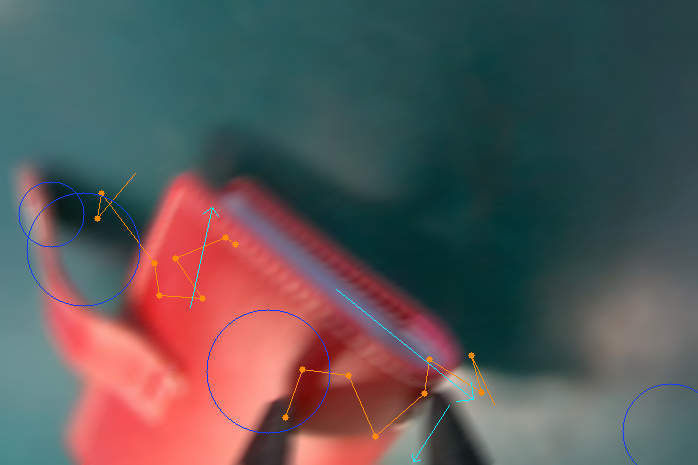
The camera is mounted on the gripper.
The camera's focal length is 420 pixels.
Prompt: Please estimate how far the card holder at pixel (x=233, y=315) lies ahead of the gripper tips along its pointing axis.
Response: Still 1.0 cm.

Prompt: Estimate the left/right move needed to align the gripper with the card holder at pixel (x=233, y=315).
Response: Maybe 2.9 cm to the left.

